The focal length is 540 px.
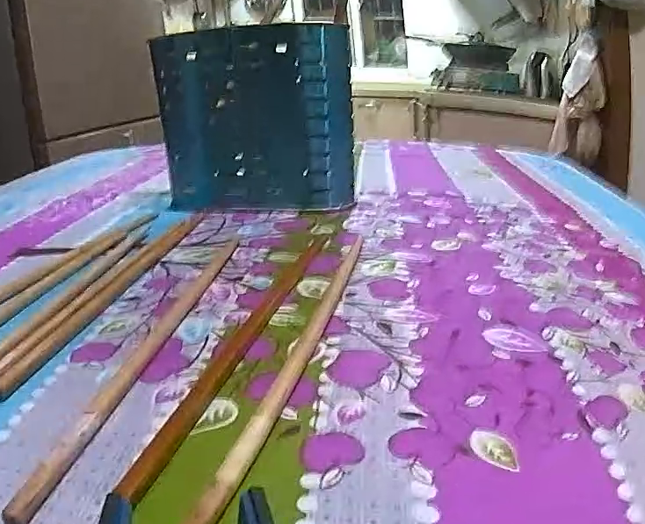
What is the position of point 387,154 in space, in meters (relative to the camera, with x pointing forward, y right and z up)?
(0.676, 0.086, 0.137)

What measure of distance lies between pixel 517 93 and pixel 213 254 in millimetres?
2202

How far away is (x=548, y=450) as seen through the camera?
0.151 metres

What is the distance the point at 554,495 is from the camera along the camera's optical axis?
133mm

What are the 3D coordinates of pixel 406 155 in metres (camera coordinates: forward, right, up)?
(0.678, 0.110, 0.137)

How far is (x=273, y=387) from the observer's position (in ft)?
0.574

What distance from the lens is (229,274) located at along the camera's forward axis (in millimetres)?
283

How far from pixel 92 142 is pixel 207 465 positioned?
110.1 cm

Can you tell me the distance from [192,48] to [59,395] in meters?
0.281

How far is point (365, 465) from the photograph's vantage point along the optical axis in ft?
0.473

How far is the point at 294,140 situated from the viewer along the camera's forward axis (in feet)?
1.254

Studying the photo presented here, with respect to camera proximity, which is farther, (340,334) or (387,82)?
(387,82)

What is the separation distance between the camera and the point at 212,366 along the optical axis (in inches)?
7.39

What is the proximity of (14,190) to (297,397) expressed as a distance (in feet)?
1.918

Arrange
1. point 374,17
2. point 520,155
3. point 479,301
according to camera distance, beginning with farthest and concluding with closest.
point 374,17 → point 520,155 → point 479,301

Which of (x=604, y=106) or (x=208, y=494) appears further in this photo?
(x=604, y=106)

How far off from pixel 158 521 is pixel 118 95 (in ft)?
4.032

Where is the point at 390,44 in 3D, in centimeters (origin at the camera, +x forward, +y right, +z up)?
(358.4, 54.4, 153.7)

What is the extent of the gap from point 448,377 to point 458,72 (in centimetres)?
226.4

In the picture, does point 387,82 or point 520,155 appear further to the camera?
point 387,82

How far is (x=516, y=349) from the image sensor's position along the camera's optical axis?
0.691ft

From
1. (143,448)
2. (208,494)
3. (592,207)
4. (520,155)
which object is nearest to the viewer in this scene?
(208,494)

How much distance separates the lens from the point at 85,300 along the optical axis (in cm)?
24.1
